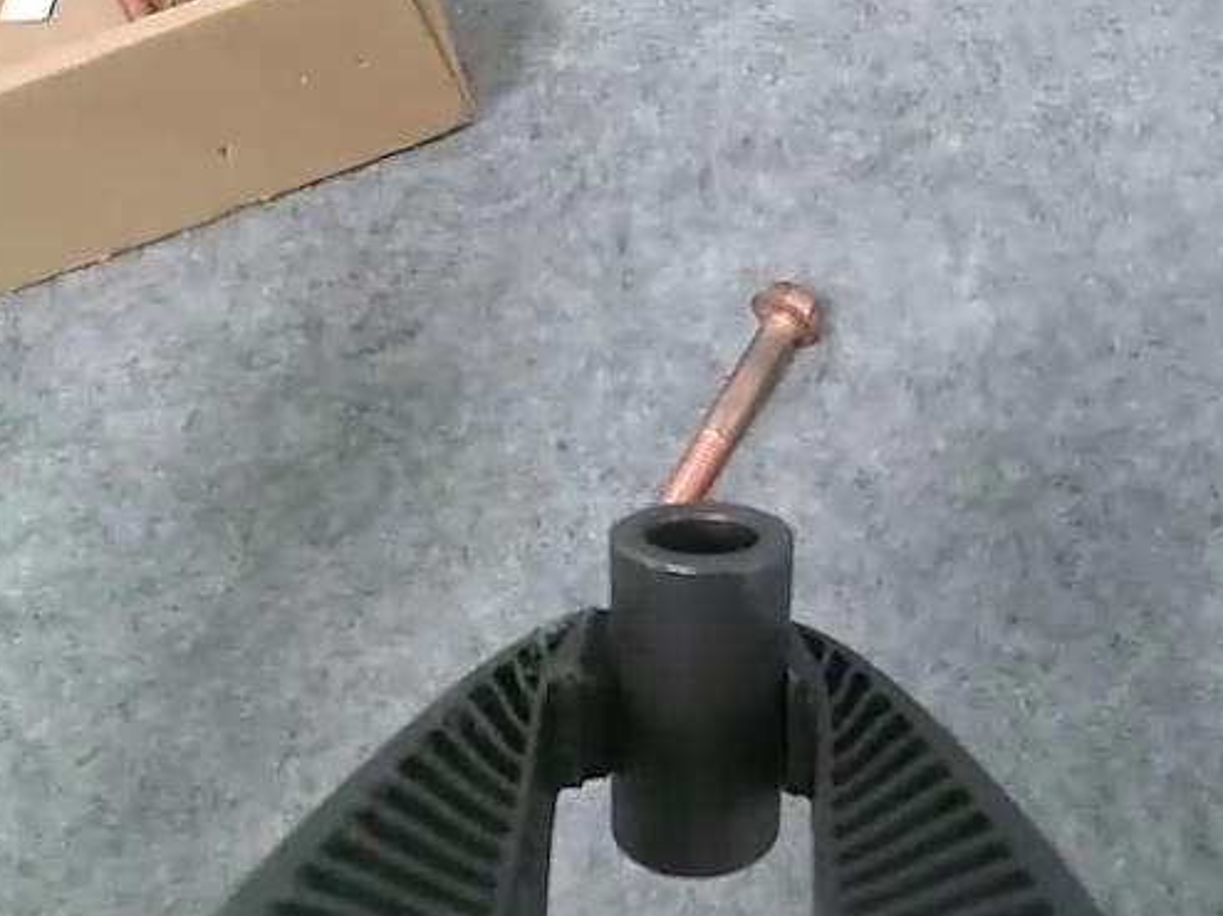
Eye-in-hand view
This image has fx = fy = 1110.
[request] What's the span of the short dark metal sleeve near (699, 570) along its longest direction in cm?
[reply] 4.2 centimetres.
[request] Width of the short dark metal sleeve near (699, 570) please. Measure in cm.
[reply] 1.8 centimetres.
[request] Please report the distance between the lens and the short dark metal sleeve near (699, 570). Measure in cm.
[reply] 11.4 centimetres.
